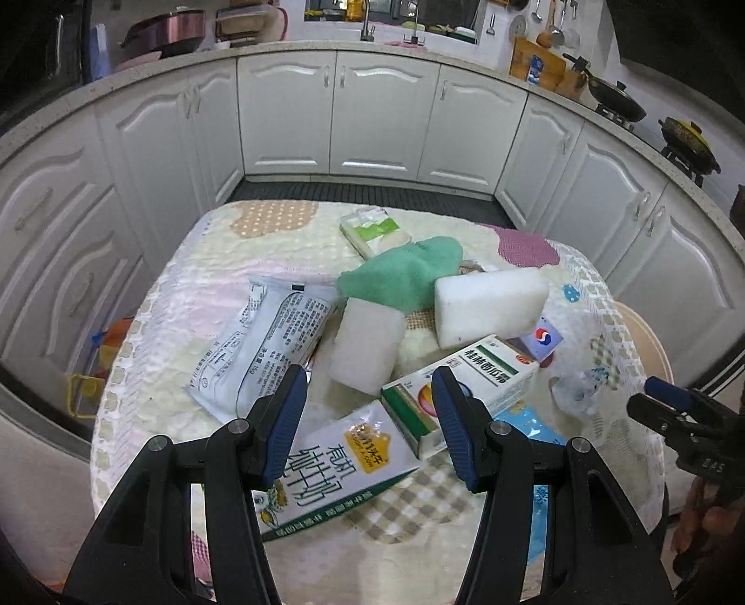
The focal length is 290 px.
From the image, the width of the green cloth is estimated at 5.5 cm.
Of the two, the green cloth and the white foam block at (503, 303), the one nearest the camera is the white foam block.
